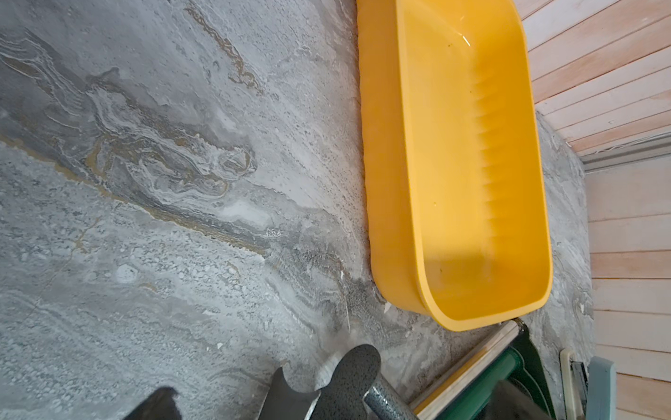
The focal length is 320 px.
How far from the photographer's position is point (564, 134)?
709mm

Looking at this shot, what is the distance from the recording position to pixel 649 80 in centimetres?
54.8

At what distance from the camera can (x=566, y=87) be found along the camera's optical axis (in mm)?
578

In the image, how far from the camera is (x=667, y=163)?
67.8 cm

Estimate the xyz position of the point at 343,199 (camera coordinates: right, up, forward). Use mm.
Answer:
(7, 8, 285)

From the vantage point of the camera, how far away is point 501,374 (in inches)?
14.17

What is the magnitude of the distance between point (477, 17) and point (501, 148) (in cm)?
15.3

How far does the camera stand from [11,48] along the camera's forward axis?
0.531ft

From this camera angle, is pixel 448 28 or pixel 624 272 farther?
pixel 624 272

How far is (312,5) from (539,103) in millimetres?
534

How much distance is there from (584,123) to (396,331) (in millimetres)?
653

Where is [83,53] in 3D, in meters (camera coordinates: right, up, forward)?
(-0.144, 0.084, 0.181)

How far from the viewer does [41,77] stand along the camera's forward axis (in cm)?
16.8

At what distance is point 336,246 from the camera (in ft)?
0.893

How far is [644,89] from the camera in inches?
22.31

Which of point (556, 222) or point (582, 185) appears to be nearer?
point (556, 222)

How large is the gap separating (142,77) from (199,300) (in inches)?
5.34

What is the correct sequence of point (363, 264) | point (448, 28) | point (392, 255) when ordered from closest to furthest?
point (392, 255) < point (363, 264) < point (448, 28)

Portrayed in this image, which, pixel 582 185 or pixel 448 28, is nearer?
pixel 448 28

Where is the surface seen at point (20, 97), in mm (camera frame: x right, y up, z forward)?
(-162, 54, 161)

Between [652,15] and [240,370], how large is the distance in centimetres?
64.6

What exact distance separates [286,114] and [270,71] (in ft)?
0.111

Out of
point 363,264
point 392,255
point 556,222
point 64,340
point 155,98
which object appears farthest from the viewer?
point 556,222
